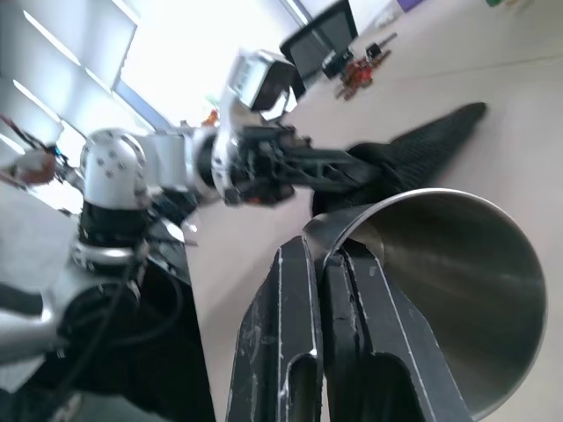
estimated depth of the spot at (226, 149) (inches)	10.3
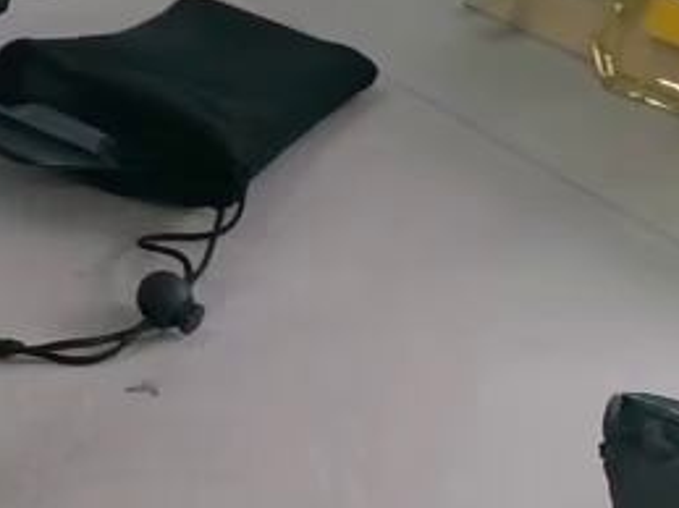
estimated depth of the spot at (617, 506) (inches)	4.0
